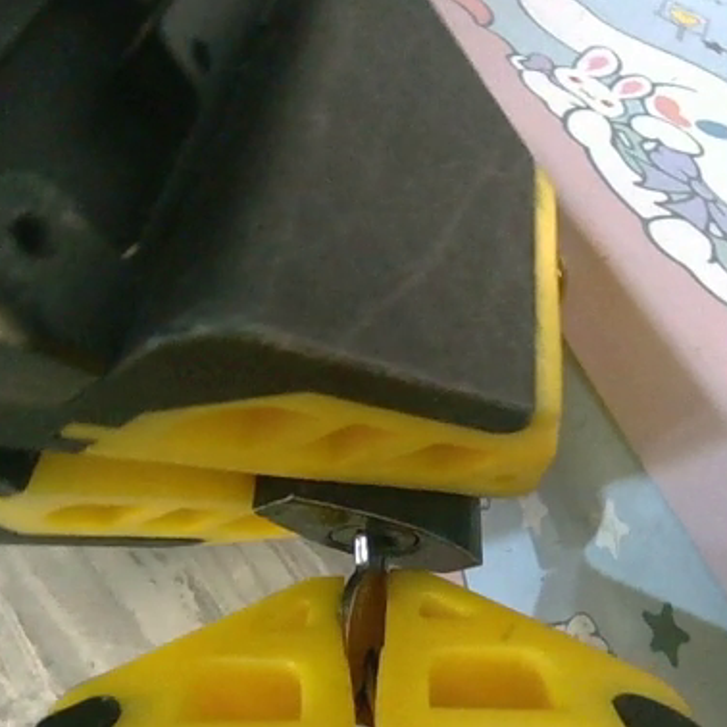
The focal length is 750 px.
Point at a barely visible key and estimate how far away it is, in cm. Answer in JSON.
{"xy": [356, 597], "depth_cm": 8.3}
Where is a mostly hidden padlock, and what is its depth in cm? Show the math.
Location: (385, 529)
Edges: (260, 516), (480, 536)
Span in pixels = sqrt((480 - 260)^2 + (536 - 516)^2) = 221 px
Actual span: about 2.7 cm
Distance = focal length * actual span / span in pixels = 750 * 2.7 / 221 = 9.2 cm
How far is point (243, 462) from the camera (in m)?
0.07
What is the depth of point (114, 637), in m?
0.12
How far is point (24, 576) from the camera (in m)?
0.12
